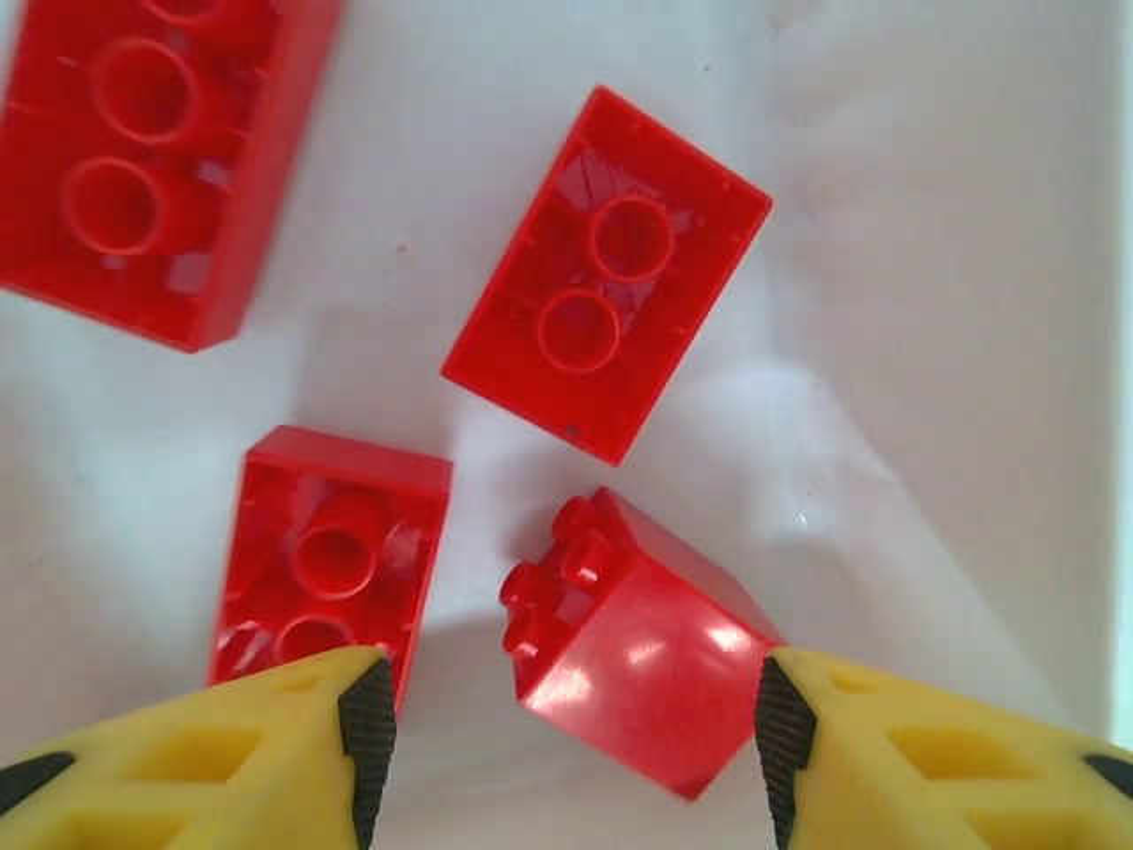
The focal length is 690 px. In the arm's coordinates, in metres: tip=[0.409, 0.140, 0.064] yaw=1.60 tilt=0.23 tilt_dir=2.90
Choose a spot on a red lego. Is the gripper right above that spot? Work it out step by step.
Red lego: pixel (647, 673)
Where the gripper would land: (569, 615)
Offset right in the image: about 0.012 m
Offset up in the image: about -0.009 m
Image right, in the arm's axes = (cos(yaw), sin(yaw)) = (cos(1.60), sin(1.60)) = (-0.029, 1.000)
Image up, in the arm's axes = (-sin(yaw), cos(yaw)) = (-1.000, -0.029)
Move = offset right * image right + offset up * image up = 0.012 * (-0.029, 1.000) + (-0.009) * (-1.000, -0.029) = (0.009, 0.012) m
Goal = tip + move = (0.409, 0.140) + (0.009, 0.012) = (0.418, 0.152) m
Length of the move = sqrt(0.009^2 + 0.012^2) = 0.015 m
Lined up (within 0.02 m)? 0.015 < 0.02, so yes
